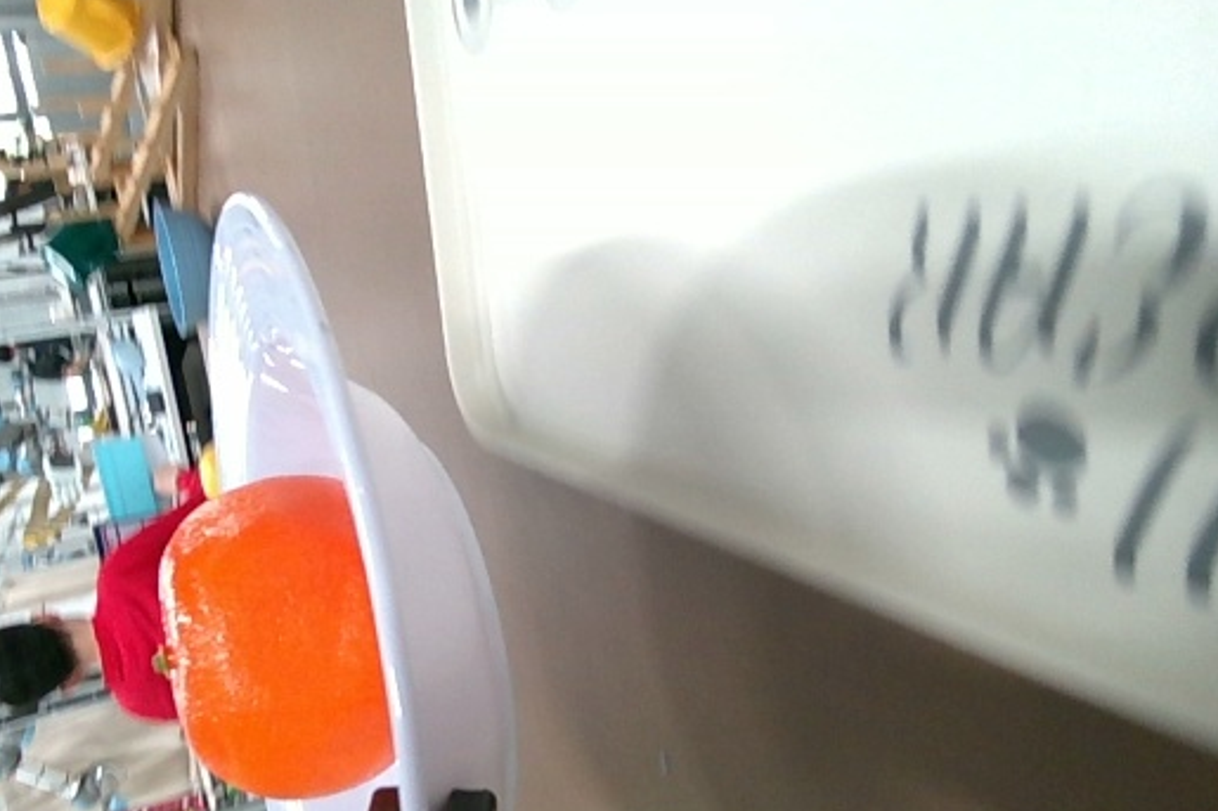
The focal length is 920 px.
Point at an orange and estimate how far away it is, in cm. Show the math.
Pixel: (277, 675)
Endpoints: (244, 488), (298, 798)
Apparent span = √((298 - 244)² + (798 - 488)²) = 315 px
Real span ≈ 6.7 cm
Depth = focal length · real span / apparent span = 920 · 6.7 / 315 = 19.6 cm
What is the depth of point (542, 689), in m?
0.427
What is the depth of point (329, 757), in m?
0.186
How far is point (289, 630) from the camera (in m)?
0.181
